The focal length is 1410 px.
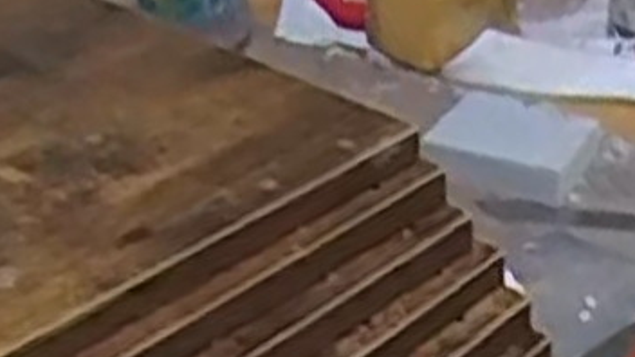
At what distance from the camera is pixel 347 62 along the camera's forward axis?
2.840 ft

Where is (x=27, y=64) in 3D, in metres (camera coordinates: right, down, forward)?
(-0.100, -0.039, 0.484)

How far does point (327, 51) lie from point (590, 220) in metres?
0.246

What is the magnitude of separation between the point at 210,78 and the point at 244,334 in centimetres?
11.1

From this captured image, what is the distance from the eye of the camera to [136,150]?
0.424 meters

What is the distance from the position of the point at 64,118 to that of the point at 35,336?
0.374 ft

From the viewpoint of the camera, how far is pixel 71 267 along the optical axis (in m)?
0.368

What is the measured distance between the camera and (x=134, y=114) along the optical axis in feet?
1.451

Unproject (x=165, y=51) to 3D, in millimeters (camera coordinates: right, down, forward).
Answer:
(-52, -43, 480)

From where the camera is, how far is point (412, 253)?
1.364ft

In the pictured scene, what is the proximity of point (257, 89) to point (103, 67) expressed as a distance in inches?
2.35

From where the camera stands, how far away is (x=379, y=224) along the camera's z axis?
0.415 meters

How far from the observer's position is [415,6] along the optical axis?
853 mm

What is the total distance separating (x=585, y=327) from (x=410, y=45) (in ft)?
0.994

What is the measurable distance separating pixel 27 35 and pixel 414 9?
388 mm

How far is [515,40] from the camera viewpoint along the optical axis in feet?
2.797

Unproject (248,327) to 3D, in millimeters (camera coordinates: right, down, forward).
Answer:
(-19, 40, 382)

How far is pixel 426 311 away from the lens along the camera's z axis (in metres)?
0.415
